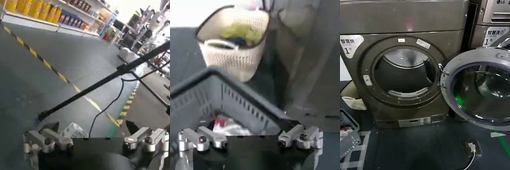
<question>Find the depth of the surface at <230, 125>.
1: 58 centimeters
2: 105 centimeters</question>
<answer>1</answer>
<question>Which sits in front relative to the camera, the surface at <245, 79> or the surface at <198, 50>?
1: the surface at <245, 79>
2: the surface at <198, 50></question>
<answer>1</answer>
<question>How far off is the surface at <223, 121> from whoever took this picture?
1: 36 centimeters
2: 22 centimeters
3: 59 centimeters</question>
<answer>3</answer>
